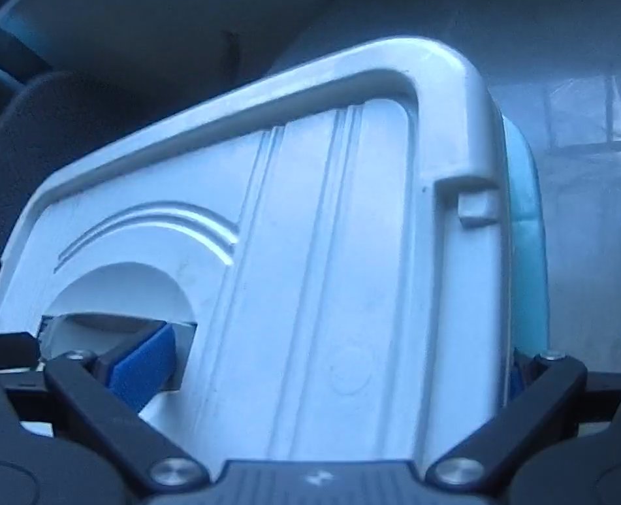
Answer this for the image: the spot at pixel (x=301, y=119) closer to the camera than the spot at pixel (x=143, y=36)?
yep
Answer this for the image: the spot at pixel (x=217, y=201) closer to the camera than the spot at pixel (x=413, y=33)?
yep
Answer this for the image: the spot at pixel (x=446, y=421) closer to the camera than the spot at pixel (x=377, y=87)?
yep
